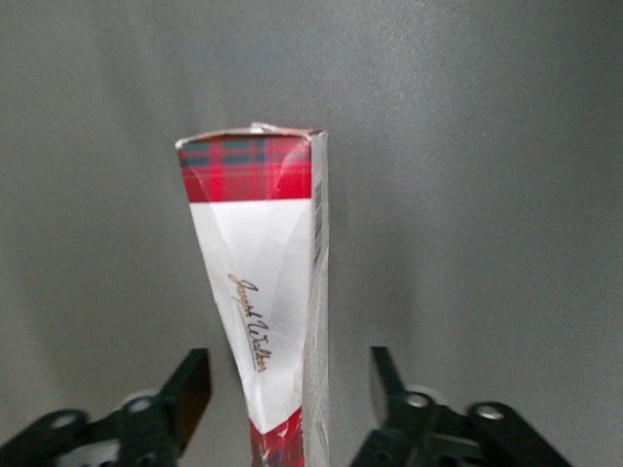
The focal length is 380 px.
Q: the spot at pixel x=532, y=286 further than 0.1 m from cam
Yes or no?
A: yes
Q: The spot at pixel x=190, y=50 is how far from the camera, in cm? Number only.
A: 20.1
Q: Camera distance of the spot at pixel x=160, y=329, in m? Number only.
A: 0.247
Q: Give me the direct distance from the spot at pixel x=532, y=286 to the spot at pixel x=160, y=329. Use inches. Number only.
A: 9.2
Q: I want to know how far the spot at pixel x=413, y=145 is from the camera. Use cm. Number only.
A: 20.4
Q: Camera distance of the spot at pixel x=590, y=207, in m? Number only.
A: 0.204
